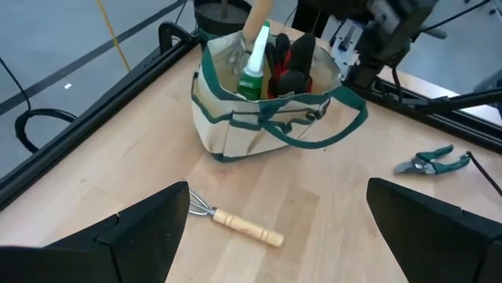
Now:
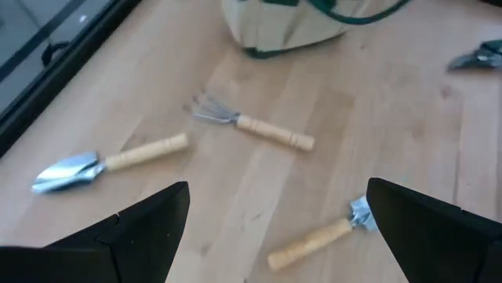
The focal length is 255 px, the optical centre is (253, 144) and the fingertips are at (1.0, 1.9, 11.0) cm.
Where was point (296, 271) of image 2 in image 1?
out of view
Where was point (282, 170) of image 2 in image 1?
[253, 264]
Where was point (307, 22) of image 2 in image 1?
[266, 139]
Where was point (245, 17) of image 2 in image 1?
[214, 133]
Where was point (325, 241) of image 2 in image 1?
out of view
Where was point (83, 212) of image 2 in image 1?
out of view
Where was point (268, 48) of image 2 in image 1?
[234, 154]
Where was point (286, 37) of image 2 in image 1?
[249, 148]
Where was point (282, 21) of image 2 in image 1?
[246, 139]
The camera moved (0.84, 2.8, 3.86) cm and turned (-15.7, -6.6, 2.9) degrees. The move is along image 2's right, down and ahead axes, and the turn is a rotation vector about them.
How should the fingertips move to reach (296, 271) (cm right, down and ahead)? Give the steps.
Match in image 1: out of view, so can't triangulate
Estimated depth ≈ 25.0 cm
Right of the camera ≈ 4.3 cm
Down from the camera ≈ 12.6 cm
From the fingertips = (right, down, depth) - fingertips = (4.3, 12.6, 25.0) - (1.0, 1.9, 11.0) = (3.3, 10.7, 14.0) cm
Between the fingers? no
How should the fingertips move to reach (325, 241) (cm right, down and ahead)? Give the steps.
Match in image 1: out of view, so can't triangulate
Estimated depth ≈ 25.7 cm
Right of the camera = (x - centre x) · depth / focal length = (325 - 253) · 25.7 / 255 = 7.3 cm
Down from the camera = (y - centre y) · depth / focal length = (241 - 144) · 25.7 / 255 = 9.8 cm
From the fingertips = (right, down, depth) - fingertips = (7.3, 9.8, 25.7) - (1.0, 1.9, 11.0) = (6.3, 7.9, 14.7) cm
Between the fingers? no
